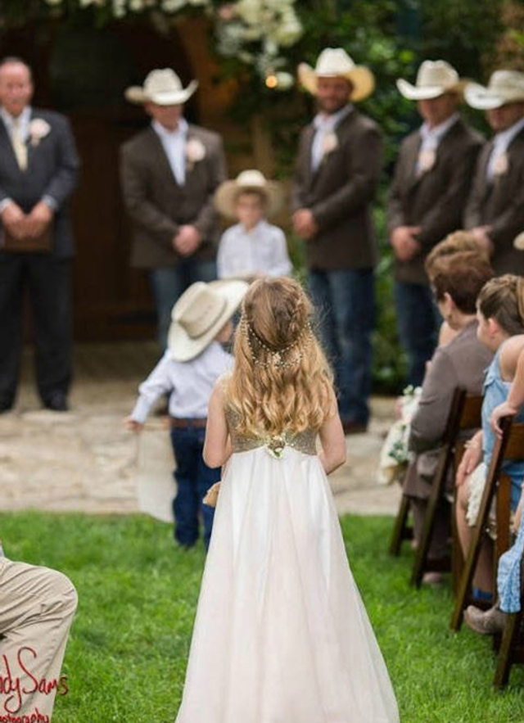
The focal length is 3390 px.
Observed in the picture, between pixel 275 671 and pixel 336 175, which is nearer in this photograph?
pixel 275 671

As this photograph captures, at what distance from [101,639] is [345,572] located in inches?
102

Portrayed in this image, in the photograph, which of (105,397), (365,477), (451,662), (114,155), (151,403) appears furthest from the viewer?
(114,155)

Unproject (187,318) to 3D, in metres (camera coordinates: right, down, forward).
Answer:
(-0.30, -0.17, 13.88)

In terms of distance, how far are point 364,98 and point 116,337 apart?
5556mm

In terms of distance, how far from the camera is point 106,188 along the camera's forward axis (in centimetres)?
2737

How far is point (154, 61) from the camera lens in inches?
1062

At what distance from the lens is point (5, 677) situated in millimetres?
9147

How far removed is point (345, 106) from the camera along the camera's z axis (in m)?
20.5

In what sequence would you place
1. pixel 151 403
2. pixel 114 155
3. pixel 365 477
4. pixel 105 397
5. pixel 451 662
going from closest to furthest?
pixel 451 662 → pixel 151 403 → pixel 365 477 → pixel 105 397 → pixel 114 155

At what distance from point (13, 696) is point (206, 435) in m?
1.10

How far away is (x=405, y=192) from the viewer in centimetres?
1963

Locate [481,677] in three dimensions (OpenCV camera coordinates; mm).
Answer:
(717, 1031, 11074)

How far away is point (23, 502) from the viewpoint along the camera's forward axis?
1701cm

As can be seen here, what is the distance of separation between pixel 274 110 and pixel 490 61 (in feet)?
6.51

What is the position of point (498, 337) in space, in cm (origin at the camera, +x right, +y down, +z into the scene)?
(82, -8, 1182)

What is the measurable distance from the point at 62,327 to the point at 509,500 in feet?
33.9

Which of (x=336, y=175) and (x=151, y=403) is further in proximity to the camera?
(x=336, y=175)

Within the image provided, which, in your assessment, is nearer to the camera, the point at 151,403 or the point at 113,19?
the point at 151,403

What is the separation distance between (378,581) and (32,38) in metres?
13.2

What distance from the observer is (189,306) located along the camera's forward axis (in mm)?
13914

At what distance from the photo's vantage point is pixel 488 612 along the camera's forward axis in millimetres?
11218

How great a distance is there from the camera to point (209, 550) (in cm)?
974
